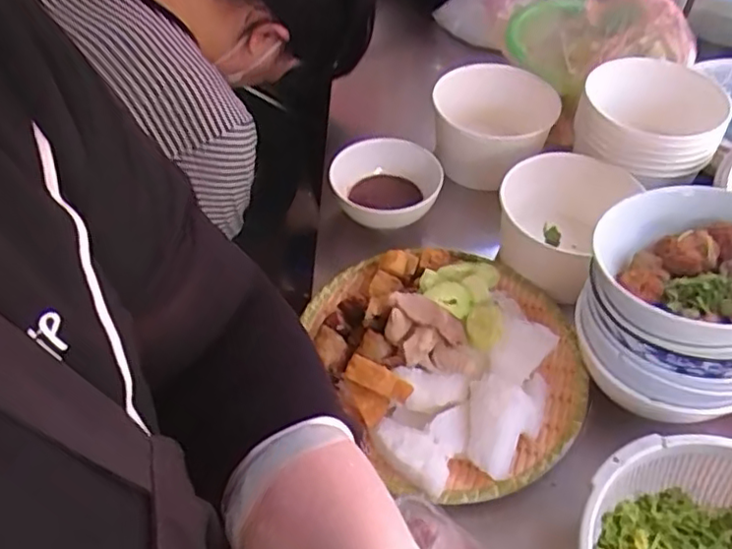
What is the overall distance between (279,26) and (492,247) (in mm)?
316

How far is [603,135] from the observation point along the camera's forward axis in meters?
0.643

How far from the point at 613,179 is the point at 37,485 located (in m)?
0.561

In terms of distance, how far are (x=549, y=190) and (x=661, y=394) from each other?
26.9cm

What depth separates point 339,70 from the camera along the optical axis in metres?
0.769

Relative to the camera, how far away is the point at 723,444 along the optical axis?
45.3 cm

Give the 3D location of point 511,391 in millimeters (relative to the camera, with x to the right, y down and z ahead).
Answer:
(110, 88, 491)

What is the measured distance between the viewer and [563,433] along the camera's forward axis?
0.505 m

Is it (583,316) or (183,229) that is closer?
(183,229)

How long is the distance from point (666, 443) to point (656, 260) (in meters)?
0.134

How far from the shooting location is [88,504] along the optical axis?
0.684 feet

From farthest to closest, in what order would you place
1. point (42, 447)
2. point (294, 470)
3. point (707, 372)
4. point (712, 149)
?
1. point (712, 149)
2. point (707, 372)
3. point (294, 470)
4. point (42, 447)

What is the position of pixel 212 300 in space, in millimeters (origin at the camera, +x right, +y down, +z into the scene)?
(-79, 13, 333)

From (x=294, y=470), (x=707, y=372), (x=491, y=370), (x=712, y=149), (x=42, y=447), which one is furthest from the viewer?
(x=712, y=149)

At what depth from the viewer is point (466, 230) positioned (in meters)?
0.747

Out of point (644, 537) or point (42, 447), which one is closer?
point (42, 447)

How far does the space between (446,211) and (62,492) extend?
1.980 feet

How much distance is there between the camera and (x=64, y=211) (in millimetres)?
207

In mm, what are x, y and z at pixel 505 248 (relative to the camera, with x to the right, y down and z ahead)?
(134, -25, 624)

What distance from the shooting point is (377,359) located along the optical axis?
51.6 cm

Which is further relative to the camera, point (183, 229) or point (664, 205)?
point (664, 205)

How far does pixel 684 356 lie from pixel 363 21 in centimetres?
45.7

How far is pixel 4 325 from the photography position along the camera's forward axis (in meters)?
0.189
